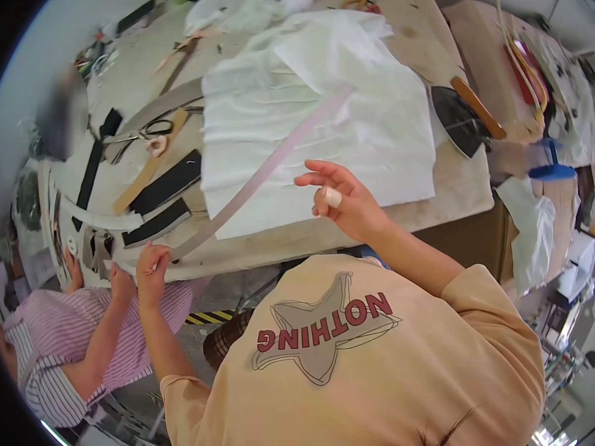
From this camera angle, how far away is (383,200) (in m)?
0.488

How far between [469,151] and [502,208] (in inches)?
12.20

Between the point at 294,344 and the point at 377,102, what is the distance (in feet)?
1.535

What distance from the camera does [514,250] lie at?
0.567 meters

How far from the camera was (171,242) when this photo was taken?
530 mm

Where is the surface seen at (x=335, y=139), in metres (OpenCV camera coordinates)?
(0.077, -0.175, 0.456)

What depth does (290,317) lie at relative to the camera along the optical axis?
0.274 m

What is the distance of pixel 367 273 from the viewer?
281 mm

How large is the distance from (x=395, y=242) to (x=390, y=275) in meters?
0.048

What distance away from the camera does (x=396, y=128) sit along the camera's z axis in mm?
439

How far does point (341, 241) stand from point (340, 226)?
0.594 ft

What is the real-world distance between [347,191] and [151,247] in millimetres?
373

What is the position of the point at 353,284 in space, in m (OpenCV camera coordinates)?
(0.065, 0.074, 0.262)

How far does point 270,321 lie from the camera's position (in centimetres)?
27.9

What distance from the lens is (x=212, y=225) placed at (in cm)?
38.5

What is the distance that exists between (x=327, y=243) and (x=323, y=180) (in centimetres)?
23.8

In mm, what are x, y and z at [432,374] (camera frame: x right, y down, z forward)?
(107, 129, 136)

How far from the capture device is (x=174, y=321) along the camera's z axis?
31.20 inches
